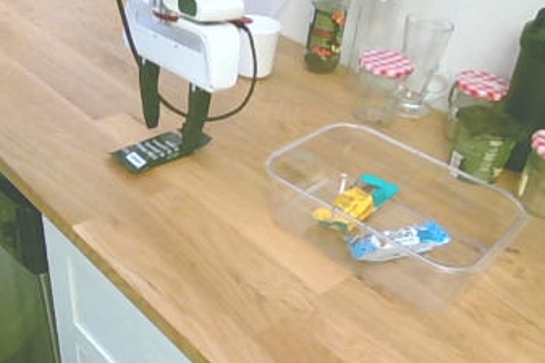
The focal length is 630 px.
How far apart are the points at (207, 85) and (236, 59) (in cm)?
4.5
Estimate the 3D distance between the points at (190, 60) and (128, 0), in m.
0.14
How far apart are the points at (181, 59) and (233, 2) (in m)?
0.09
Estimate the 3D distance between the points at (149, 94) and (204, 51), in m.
0.15
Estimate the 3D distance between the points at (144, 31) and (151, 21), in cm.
1.8
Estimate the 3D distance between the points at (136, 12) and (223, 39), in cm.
16.4
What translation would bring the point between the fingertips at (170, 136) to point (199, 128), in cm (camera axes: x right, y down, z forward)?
4.3, -0.4, -4.4
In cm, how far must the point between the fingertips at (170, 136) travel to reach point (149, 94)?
6.2
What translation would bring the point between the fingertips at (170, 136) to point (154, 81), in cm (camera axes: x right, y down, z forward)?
-2.0, -7.2, -1.1
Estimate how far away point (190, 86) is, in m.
0.77
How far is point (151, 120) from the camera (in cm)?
86.8
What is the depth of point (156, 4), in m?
0.73
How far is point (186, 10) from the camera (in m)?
0.70
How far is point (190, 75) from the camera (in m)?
0.76
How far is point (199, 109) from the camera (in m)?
0.79
